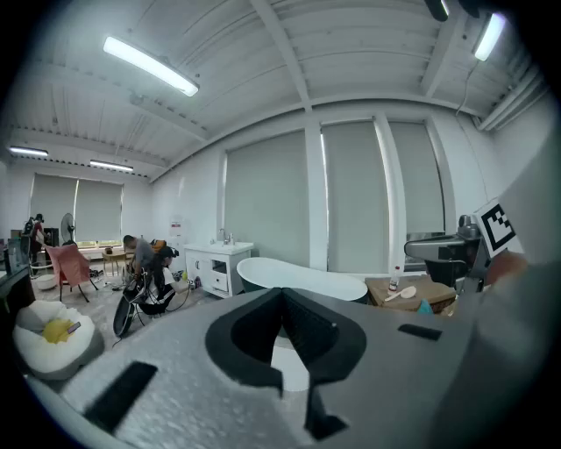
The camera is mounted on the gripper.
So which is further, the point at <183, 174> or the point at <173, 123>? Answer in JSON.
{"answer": "point at <183, 174>"}

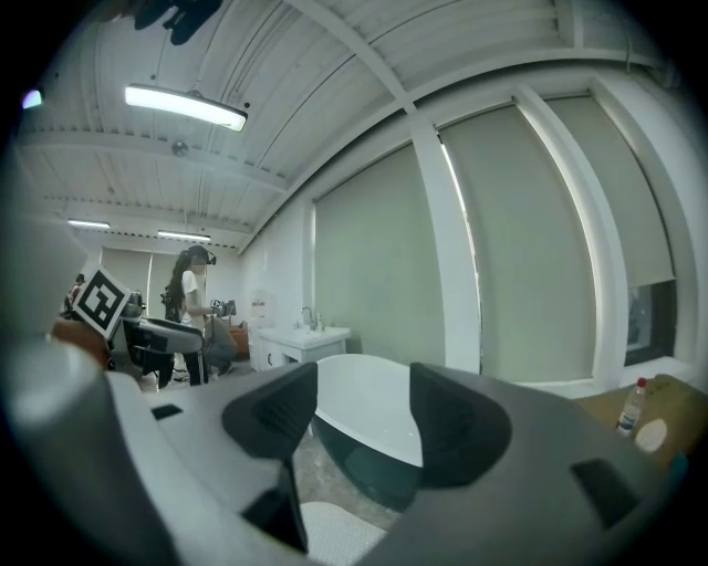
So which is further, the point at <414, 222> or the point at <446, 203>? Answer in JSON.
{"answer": "point at <414, 222>"}

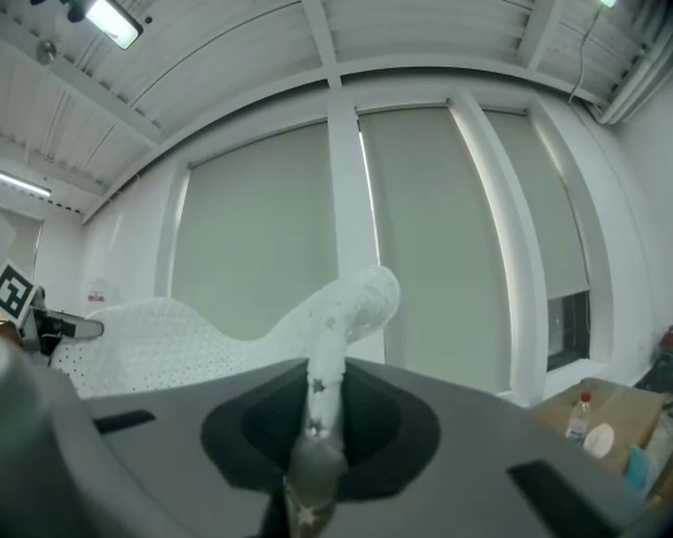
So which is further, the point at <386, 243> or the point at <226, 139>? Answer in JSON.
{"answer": "point at <226, 139>"}

